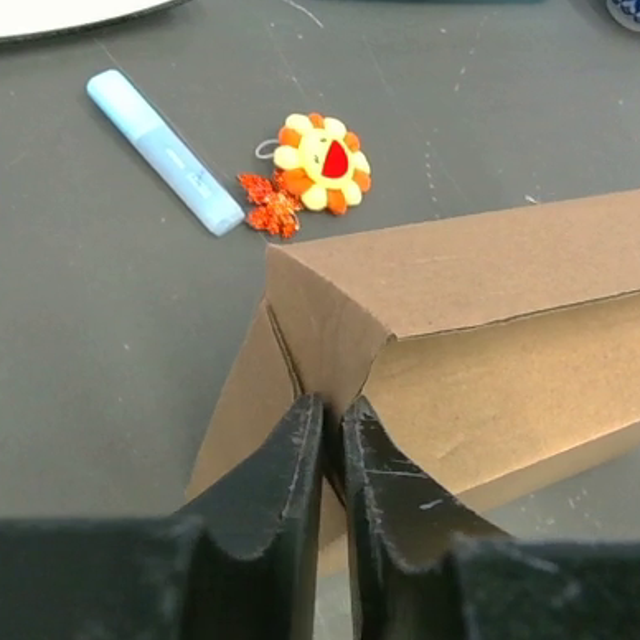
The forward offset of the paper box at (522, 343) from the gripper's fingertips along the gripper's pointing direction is 4 centimetres.
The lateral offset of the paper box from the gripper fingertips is 6 centimetres to the right.
